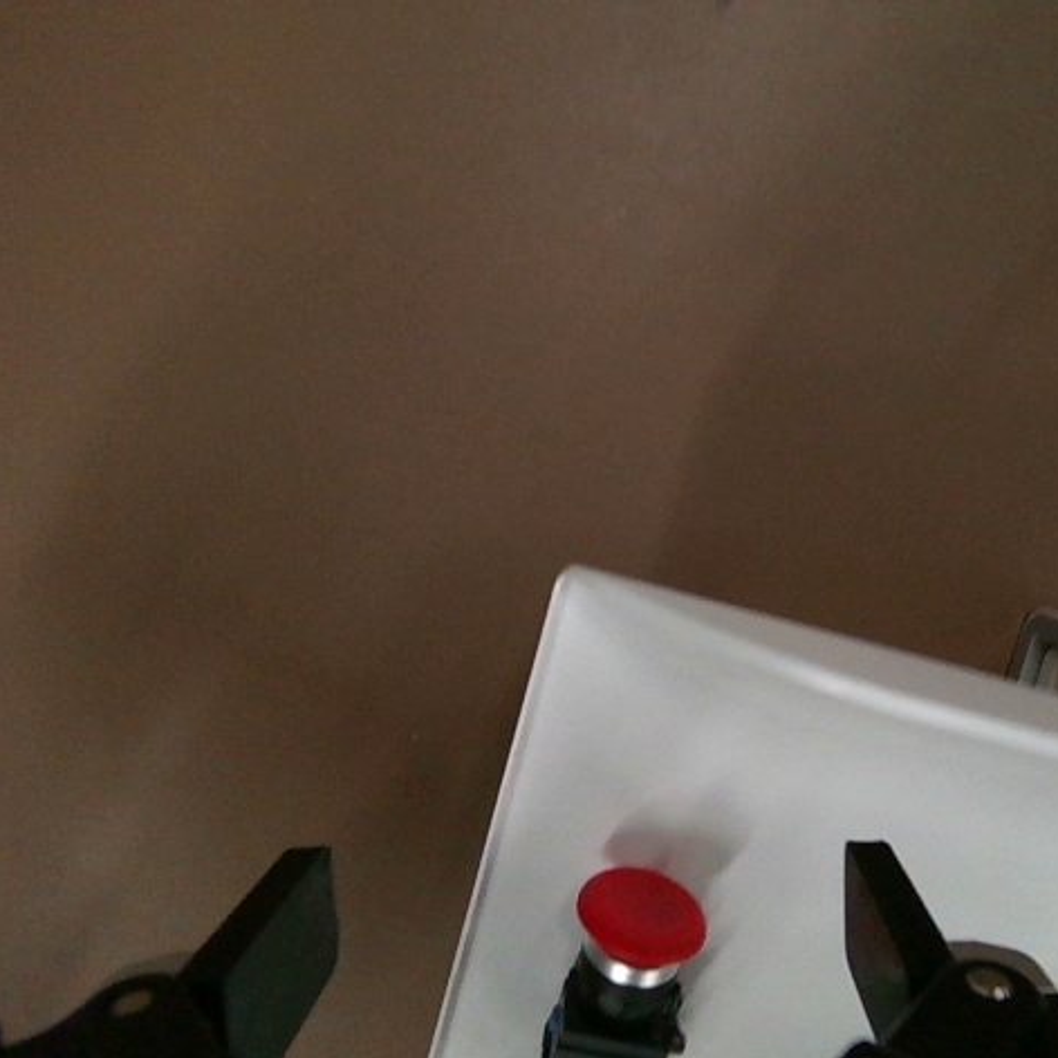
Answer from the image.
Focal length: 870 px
Query: From this photo, how wide is the red button? I need it in inches. Use a full sentence.
Result: The breadth of the red button is about 1.4 inches.
Query: Depth of the red button from the viewer? I need it in inches. Use a full sentence.
Result: The red button has a depth from the camera of 10.6 inches.
